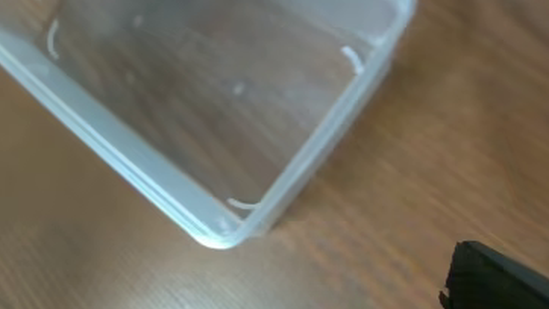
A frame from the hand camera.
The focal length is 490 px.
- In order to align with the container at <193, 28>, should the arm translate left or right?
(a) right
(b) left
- b
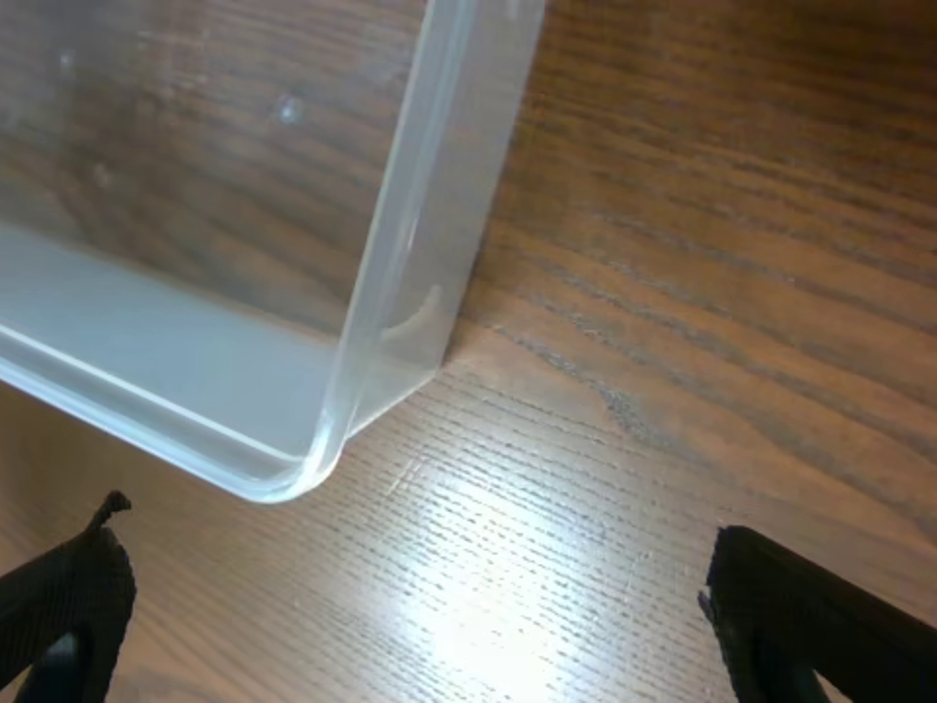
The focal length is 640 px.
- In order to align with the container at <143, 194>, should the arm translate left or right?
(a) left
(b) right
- a
